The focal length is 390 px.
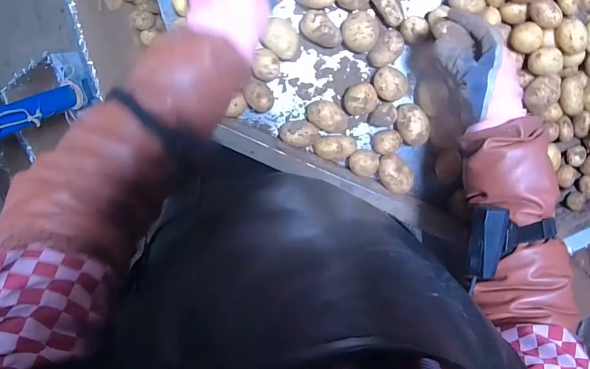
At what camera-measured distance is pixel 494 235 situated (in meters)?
0.332

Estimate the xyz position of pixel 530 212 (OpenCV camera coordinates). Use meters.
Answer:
(0.230, 0.037, 0.335)

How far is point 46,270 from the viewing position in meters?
0.209

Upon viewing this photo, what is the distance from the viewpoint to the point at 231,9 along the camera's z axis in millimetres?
347

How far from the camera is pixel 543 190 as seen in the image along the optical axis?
1.072 feet

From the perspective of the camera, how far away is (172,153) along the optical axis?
336mm

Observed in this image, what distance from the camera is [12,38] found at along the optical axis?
127.3cm

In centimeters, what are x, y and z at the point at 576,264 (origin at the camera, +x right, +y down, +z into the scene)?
(71.5, 24.1, 80.0)

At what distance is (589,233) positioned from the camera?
58.0 cm

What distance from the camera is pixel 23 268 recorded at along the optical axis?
0.662 feet

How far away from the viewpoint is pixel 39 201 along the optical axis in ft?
0.806

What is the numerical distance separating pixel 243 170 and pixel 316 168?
0.310 feet

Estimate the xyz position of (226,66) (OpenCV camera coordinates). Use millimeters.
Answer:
(-65, -110, 350)

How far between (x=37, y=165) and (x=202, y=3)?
222 millimetres
